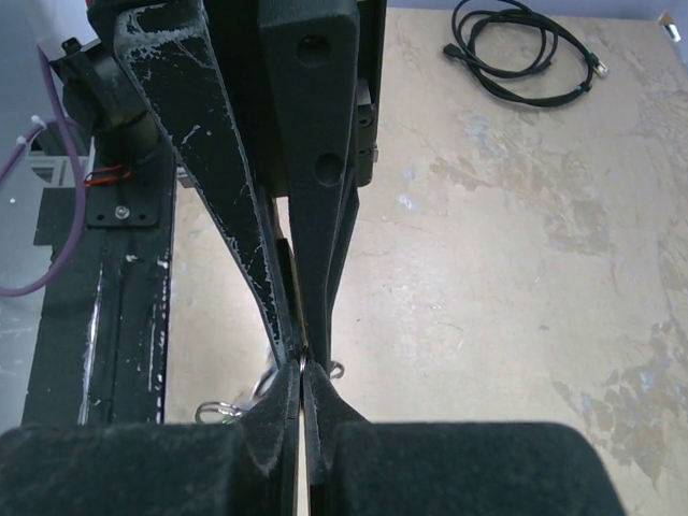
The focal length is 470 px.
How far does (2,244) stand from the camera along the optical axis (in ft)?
1.374

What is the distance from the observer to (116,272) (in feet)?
1.412

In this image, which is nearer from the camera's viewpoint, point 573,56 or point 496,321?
point 496,321

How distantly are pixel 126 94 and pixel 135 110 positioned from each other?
0.072ft

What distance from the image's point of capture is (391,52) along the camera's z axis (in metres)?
0.627

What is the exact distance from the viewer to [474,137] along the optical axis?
0.583 metres

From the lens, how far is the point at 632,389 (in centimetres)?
47.2

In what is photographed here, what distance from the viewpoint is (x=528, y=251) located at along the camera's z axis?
1.713 ft

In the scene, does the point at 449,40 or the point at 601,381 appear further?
the point at 449,40

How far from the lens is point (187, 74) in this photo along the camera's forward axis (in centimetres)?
10.5

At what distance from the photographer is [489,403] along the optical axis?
0.441m

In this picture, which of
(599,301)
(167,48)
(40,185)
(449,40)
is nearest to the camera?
(167,48)

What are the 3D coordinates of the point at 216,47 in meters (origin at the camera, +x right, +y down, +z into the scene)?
(-0.030, -0.049, 0.107)

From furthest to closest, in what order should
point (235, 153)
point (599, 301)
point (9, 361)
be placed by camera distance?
1. point (599, 301)
2. point (9, 361)
3. point (235, 153)

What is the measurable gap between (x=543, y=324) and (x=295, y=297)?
403 mm

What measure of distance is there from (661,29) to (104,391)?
90.0cm

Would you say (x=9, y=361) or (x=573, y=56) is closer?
(x=9, y=361)

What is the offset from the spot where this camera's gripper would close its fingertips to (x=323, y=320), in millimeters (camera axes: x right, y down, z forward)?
(6, -8, 4)

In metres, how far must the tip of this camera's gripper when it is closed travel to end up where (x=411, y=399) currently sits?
0.309

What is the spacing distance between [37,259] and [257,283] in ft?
1.253

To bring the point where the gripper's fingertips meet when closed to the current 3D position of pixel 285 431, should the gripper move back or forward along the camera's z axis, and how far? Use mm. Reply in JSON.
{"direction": "back", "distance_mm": 64}

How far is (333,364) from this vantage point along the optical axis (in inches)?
16.96

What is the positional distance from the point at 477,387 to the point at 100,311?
0.357m

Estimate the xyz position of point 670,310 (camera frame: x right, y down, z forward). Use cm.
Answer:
(34.7, 5.6, 52.1)

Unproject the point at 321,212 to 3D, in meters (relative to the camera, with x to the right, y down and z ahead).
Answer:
(-0.007, -0.013, 0.133)

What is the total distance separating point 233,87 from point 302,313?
72 mm

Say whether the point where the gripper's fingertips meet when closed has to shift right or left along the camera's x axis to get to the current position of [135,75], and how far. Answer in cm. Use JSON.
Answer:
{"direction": "left", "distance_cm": 3.4}
